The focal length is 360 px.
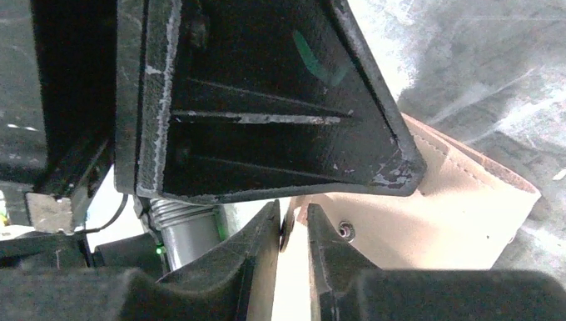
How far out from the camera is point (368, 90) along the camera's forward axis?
9.1 cm

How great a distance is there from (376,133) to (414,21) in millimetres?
61

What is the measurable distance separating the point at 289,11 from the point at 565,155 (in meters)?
0.089

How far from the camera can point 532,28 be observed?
0.102m

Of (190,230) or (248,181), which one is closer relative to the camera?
(248,181)

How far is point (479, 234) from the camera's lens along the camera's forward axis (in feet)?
0.349

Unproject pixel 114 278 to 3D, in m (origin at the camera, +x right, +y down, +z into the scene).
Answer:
(-0.015, 0.011, 0.034)

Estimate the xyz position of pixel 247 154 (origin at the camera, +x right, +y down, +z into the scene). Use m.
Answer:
(-0.009, -0.002, 0.097)

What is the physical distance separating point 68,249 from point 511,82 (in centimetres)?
34.9

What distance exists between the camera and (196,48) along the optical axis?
7.9cm

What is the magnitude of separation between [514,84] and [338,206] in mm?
79

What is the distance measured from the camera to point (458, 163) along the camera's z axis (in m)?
0.107

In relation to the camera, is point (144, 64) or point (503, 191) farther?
point (503, 191)

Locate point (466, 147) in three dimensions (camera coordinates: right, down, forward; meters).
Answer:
(0.064, -0.004, 0.121)

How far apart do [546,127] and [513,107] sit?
11 mm

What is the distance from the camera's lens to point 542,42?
10.1cm

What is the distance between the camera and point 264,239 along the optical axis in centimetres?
10.1

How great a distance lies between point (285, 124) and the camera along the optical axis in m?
0.094

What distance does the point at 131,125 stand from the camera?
0.072m

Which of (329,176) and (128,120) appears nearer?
(128,120)

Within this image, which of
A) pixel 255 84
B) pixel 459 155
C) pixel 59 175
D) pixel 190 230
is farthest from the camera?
pixel 190 230

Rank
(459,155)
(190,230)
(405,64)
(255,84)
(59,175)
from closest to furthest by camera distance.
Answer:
(59,175), (255,84), (459,155), (405,64), (190,230)
